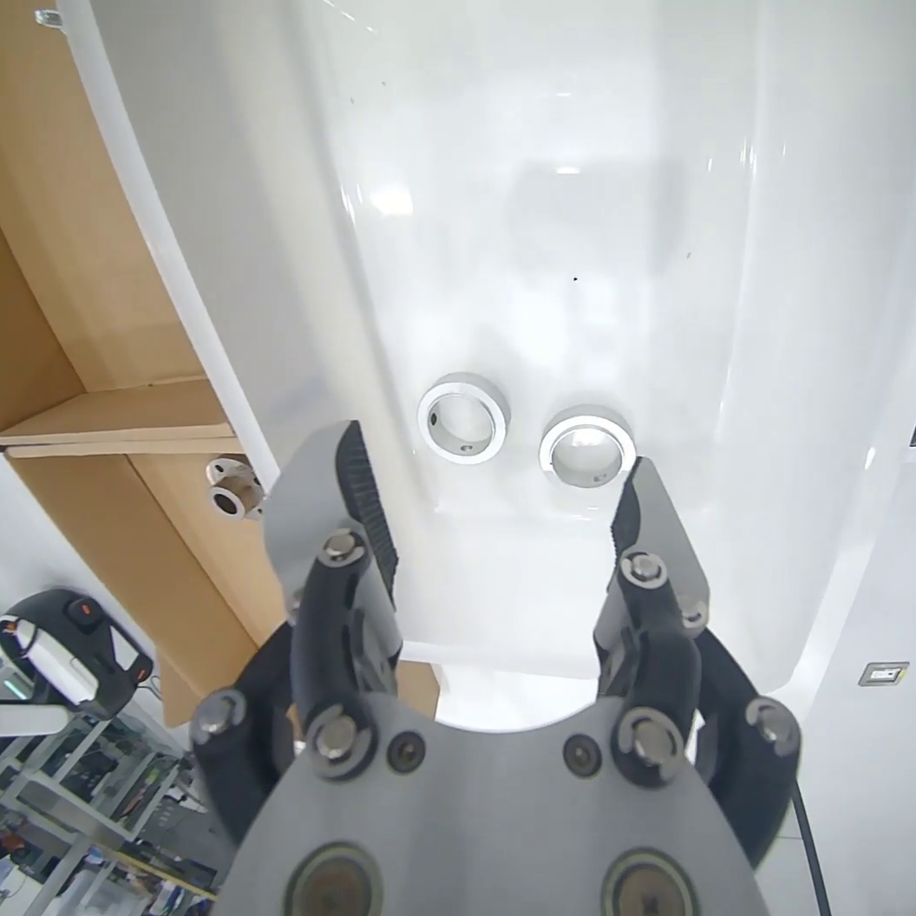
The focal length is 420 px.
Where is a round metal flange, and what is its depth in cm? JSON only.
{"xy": [462, 415], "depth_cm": 23.0}
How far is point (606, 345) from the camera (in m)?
0.196
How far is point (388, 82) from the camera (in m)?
0.159
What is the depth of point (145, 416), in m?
0.213
